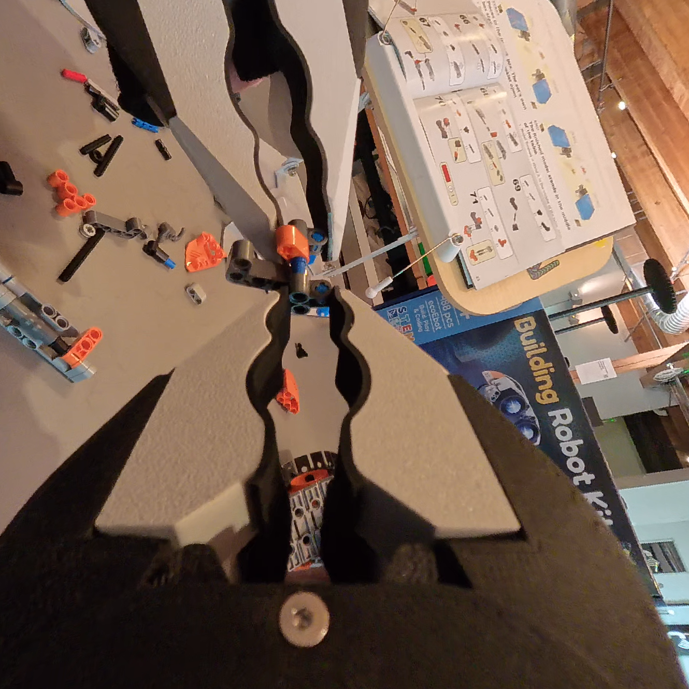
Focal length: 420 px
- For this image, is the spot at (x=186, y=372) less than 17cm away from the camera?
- yes
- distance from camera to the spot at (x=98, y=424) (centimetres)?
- ~20.7cm
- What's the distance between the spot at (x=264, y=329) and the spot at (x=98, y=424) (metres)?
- ~0.152m
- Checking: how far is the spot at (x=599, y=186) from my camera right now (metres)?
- ~0.481m
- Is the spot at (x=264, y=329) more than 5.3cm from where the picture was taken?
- yes
